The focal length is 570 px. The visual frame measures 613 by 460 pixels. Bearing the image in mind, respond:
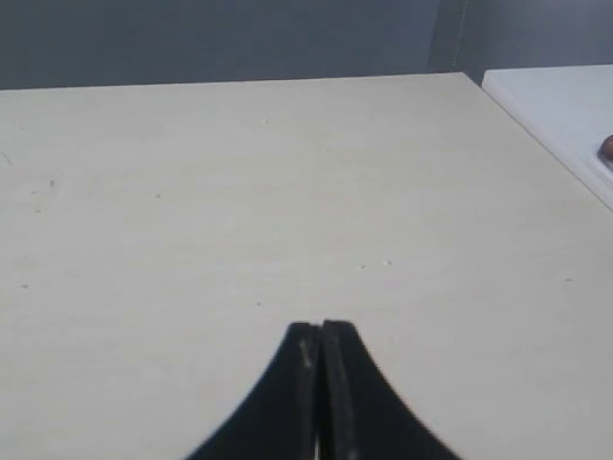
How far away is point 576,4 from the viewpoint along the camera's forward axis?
97.3 cm

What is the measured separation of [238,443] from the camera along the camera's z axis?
0.244ft

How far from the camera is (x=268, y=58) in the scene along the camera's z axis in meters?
0.90

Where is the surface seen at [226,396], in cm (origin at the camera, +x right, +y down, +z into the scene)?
(-4.3, 9.0, 31.8)

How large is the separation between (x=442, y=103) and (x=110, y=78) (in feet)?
1.63

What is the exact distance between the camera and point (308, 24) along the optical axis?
34.98 inches

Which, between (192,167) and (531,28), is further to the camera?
(531,28)

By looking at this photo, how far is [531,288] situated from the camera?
0.39 m

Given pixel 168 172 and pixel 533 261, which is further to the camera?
pixel 168 172

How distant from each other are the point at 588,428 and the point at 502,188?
0.23 meters

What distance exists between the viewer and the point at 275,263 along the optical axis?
15.87 inches

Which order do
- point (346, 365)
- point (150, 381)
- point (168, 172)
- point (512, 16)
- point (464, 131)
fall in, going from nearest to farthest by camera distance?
point (346, 365) < point (150, 381) < point (168, 172) < point (464, 131) < point (512, 16)

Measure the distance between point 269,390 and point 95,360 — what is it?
274 mm

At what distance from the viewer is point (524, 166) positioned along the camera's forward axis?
51.9 centimetres

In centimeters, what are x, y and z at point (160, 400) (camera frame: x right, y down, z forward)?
(-7.8, 9.1, 31.5)

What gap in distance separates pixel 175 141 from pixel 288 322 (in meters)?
0.24

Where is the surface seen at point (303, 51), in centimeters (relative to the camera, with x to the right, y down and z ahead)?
(-0.5, -28.7, 91.3)

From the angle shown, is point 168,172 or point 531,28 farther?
point 531,28

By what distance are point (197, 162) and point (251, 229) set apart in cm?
10.6

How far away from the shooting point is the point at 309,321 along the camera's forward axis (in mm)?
369

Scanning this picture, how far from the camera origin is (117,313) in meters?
0.36

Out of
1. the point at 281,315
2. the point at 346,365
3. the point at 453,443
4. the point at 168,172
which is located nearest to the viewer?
the point at 346,365

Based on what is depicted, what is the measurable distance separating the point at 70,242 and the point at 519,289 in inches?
12.39
